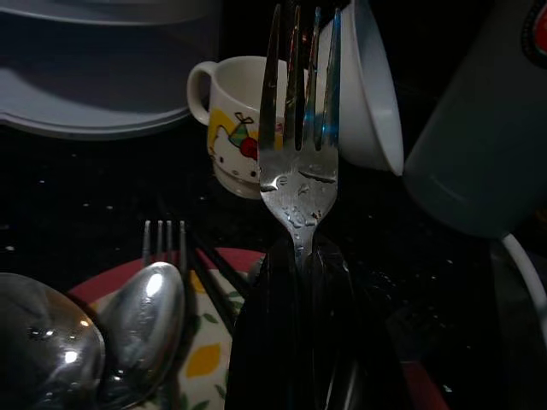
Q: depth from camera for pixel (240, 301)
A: Roughly 19 cm.
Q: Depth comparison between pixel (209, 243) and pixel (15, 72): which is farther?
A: Pixel (15, 72).
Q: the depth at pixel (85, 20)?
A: Roughly 22 cm.
